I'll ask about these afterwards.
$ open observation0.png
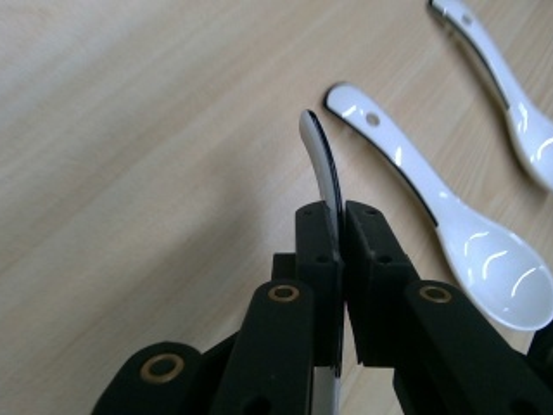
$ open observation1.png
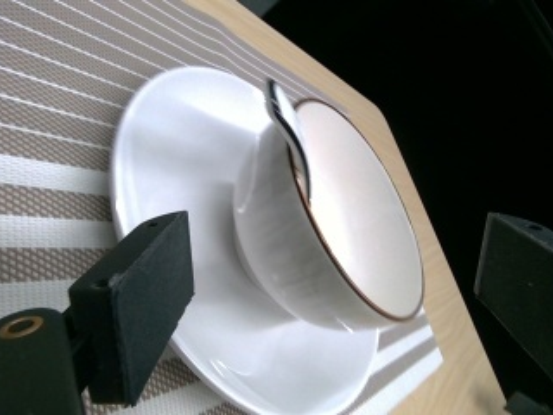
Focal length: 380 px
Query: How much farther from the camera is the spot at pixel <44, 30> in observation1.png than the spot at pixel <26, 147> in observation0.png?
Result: 6.4 cm
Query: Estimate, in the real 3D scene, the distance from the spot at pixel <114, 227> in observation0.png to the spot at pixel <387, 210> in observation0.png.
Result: Around 10.2 cm
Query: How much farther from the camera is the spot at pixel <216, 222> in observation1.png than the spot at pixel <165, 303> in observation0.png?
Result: 8.0 cm
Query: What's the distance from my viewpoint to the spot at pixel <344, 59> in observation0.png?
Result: Around 15.7 cm
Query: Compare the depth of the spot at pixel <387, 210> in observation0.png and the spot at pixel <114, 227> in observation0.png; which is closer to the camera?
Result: The spot at pixel <114, 227> in observation0.png
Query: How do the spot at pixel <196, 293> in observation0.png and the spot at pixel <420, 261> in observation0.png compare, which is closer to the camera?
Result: The spot at pixel <196, 293> in observation0.png
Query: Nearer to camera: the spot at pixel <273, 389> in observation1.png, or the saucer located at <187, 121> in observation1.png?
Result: The spot at pixel <273, 389> in observation1.png
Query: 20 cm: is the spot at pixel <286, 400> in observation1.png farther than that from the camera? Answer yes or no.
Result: No
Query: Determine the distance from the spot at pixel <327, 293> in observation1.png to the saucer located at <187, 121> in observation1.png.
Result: Around 12.0 cm
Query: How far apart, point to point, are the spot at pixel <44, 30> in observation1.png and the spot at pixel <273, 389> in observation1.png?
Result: Around 18.7 cm
